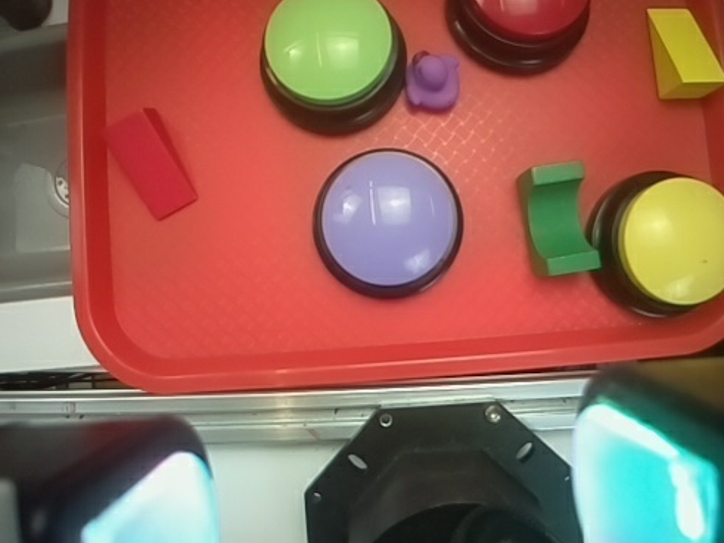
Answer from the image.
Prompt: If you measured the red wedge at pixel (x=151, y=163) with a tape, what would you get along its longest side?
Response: 0.067 meters

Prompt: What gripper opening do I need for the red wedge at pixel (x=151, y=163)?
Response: 0.035 meters

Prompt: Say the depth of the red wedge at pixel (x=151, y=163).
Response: 0.299 meters

